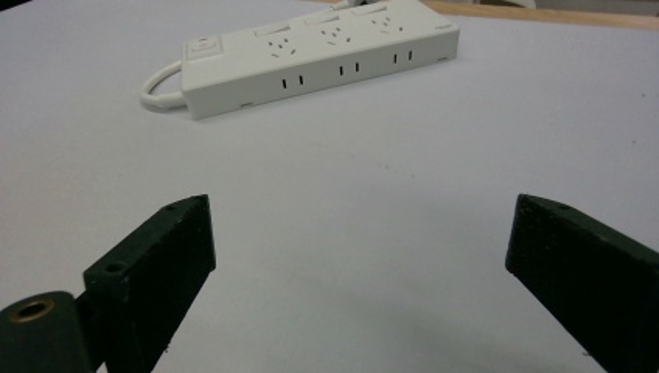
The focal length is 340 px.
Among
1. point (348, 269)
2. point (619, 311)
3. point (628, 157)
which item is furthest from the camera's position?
point (628, 157)

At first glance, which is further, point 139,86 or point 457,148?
point 139,86

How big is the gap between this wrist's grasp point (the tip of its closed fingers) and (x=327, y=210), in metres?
0.06

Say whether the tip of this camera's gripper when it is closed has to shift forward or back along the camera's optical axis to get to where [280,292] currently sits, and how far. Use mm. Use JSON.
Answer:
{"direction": "forward", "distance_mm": 32}

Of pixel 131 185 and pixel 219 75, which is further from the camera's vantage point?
pixel 219 75

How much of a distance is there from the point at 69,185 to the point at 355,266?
18.3 centimetres

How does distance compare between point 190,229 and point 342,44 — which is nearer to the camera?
point 190,229

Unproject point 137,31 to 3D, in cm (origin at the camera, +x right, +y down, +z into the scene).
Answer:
(-21.6, -17.7, 38.0)

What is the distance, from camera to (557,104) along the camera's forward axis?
221 millimetres

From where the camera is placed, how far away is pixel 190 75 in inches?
9.42

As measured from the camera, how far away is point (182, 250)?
3.05 inches

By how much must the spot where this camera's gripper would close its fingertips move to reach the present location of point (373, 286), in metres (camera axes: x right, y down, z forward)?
(0.010, 0.034, 0.031)

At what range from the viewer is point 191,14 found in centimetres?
40.3

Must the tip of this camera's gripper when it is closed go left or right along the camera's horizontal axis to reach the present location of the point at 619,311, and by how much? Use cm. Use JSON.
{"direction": "right", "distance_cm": 4.7}

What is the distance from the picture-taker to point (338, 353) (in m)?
0.13

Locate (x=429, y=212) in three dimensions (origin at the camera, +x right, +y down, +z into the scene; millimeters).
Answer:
(51, 12, 169)

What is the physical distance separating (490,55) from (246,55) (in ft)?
0.64

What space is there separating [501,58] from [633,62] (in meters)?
0.09

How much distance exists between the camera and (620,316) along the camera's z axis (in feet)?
0.21

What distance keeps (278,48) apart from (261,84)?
3.8cm

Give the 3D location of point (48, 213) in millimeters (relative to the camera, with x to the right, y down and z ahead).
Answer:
(-159, 15, 190)

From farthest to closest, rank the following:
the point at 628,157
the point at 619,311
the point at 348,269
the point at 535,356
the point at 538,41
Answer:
the point at 538,41 > the point at 628,157 > the point at 348,269 > the point at 535,356 > the point at 619,311

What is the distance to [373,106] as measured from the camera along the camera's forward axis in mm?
237

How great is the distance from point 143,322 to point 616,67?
327 mm

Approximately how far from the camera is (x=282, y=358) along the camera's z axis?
126mm

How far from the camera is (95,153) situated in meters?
0.23

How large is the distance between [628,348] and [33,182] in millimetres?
285
